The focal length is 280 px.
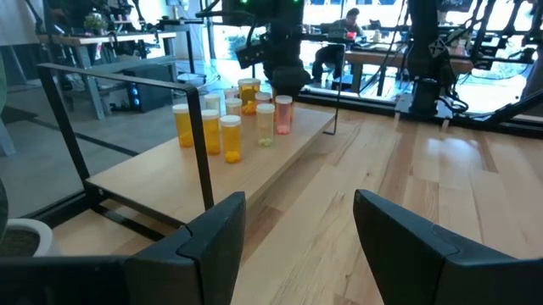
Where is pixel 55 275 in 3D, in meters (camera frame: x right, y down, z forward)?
(-0.029, 0.016, 0.036)

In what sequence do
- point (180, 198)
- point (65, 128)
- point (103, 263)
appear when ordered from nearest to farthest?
point (103, 263)
point (65, 128)
point (180, 198)

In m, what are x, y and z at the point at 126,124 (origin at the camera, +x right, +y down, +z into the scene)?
(-1.604, -0.330, 2.982)

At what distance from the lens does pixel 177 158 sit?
15.38 inches

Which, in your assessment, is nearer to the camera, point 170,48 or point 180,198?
point 180,198

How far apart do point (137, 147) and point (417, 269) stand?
107.32 inches

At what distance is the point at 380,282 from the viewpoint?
3.37 inches

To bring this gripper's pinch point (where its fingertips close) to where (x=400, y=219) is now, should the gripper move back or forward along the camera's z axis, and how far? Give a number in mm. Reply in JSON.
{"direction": "back", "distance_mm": 33}

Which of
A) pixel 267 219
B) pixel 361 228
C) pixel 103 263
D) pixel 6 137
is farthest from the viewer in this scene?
pixel 6 137

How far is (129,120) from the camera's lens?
3.119 m

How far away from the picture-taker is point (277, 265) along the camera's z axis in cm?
27.9

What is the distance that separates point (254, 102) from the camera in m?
0.544

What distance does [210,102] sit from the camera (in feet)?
1.425

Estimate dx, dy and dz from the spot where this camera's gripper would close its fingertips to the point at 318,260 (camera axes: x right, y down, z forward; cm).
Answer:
(3.6, 9.0, 17.5)

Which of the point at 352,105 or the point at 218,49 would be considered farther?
the point at 218,49

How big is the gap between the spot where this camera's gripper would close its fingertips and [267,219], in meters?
0.243

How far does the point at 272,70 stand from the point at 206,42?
408.5 cm

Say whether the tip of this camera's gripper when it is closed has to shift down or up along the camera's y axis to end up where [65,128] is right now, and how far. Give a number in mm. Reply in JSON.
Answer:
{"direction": "up", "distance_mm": 44}

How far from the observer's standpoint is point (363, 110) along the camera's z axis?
725 mm

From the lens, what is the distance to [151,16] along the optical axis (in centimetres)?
346.4

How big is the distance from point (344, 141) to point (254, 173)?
27.1 centimetres

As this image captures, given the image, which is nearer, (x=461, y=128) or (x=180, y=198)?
(x=180, y=198)

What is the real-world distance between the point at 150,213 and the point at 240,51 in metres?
0.285

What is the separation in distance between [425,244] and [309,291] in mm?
216

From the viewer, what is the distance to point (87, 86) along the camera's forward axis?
3.114 m

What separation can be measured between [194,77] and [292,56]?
144.33 inches

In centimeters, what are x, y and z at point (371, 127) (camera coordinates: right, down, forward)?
(22.2, -6.3, 62.7)
